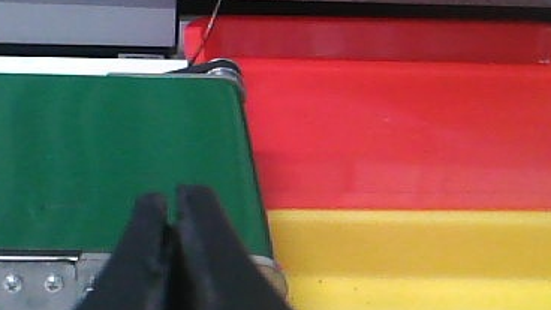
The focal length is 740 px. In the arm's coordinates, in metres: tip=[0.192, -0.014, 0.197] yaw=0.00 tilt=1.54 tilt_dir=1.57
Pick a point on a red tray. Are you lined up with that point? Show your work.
Red tray: at (373, 113)
Where the gripper would land if lowered straight down: below the image
Gap right in the image ≈ 0.141 m
Gap up in the image ≈ 0.378 m
Image right, in the arm's axes = (cos(yaw), sin(yaw)) = (cos(0.00), sin(0.00)) = (1.000, 0.000)
Image up, in the arm's axes = (-sin(yaw), cos(yaw)) = (0.000, 1.000)
Move = gap right × image right + gap up × image up = 0.141 × (1.000, 0.000) + 0.378 × (0.000, 1.000) = (0.141, 0.378) m
New position = tip + move = (0.192, -0.014) + (0.141, 0.378) = (0.333, 0.364) m
Length of the move = √(0.141² + 0.378²) = 0.403 m
Lined up (within 0.02 m)? 0.403 ≥ 0.02, so no
